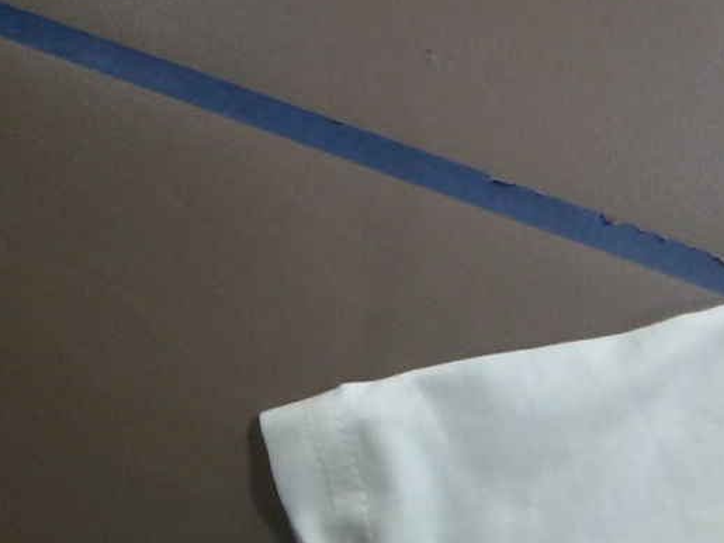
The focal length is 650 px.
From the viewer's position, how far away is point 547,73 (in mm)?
185

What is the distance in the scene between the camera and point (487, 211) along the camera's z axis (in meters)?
0.176

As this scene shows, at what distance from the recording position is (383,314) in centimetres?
16.8

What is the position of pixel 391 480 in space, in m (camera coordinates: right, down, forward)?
(0.007, 0.050, 0.158)

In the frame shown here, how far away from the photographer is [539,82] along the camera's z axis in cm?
18.4

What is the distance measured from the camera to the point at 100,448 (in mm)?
158

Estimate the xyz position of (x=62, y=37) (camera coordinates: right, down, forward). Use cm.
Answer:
(-8.4, -6.6, 18.0)

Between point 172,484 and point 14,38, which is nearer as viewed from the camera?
point 172,484

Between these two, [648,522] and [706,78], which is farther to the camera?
[706,78]

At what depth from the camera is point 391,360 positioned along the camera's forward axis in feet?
0.544

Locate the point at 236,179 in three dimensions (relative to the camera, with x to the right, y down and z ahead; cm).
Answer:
(-3.4, -2.5, 17.4)

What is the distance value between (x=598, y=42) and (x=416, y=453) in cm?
12.5

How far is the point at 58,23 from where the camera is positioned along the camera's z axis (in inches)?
7.11

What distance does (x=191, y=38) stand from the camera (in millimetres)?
182

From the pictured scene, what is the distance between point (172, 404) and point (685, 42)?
17.3 cm

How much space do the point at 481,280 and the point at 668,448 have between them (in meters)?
0.060

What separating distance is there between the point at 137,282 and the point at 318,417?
2.28 inches

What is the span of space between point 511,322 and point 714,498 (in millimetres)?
63

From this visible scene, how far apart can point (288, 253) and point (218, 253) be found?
18mm

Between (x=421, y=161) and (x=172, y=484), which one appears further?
(x=421, y=161)

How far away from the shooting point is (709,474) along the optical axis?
6.43 inches
